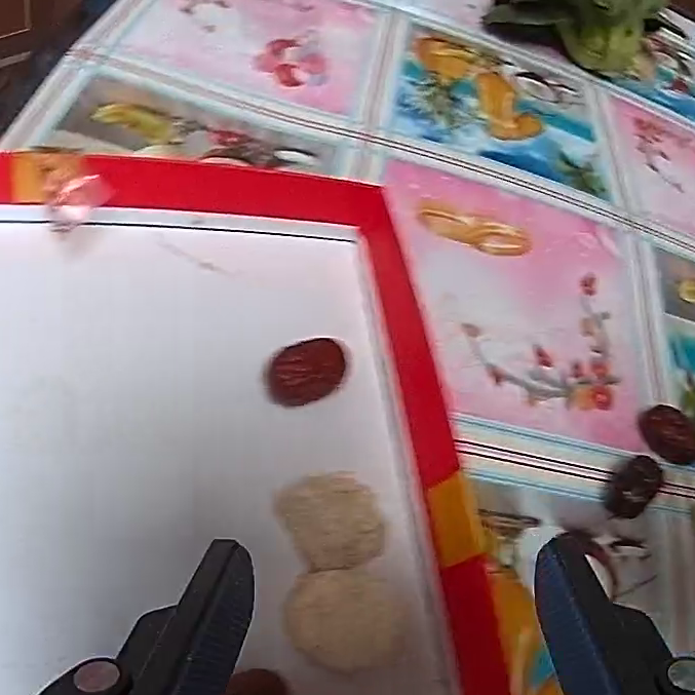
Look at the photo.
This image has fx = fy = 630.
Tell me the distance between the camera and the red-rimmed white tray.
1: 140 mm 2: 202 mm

2

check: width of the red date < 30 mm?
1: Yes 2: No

1

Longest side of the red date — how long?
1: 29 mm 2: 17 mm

1

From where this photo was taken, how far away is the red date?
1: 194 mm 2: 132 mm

1

